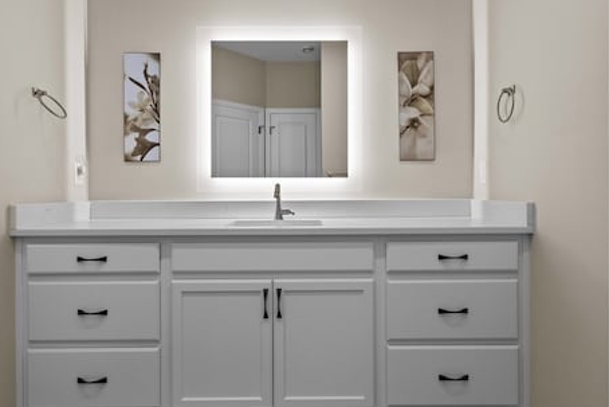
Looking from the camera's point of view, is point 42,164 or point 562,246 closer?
point 562,246

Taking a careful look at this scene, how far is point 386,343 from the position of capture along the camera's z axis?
195 centimetres

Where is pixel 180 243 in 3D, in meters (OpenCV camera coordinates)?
(-0.48, 0.16, 1.93)

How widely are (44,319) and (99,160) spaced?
34.5 inches

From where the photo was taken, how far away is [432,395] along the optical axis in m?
1.93

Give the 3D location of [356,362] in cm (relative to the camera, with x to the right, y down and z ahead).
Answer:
(20, 61, 193)

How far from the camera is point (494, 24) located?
2.30m

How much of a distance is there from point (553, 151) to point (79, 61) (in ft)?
7.09

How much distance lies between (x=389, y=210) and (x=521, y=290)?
74 centimetres

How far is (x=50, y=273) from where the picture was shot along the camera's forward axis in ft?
6.30

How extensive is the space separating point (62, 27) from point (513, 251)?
2.25m

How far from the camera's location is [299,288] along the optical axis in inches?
76.2

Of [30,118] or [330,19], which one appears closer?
[30,118]

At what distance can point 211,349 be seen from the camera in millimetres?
1929

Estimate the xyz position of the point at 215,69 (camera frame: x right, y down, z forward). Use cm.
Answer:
(-45, -68, 252)

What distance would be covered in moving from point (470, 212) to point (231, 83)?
1.36 metres

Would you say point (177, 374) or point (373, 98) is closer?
point (177, 374)

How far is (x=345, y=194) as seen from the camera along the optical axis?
101 inches

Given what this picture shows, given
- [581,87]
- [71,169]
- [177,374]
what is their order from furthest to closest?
[71,169] → [177,374] → [581,87]

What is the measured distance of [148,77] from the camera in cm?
248

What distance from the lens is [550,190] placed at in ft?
5.85

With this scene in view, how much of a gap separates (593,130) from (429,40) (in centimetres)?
119

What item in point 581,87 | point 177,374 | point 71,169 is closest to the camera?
point 581,87
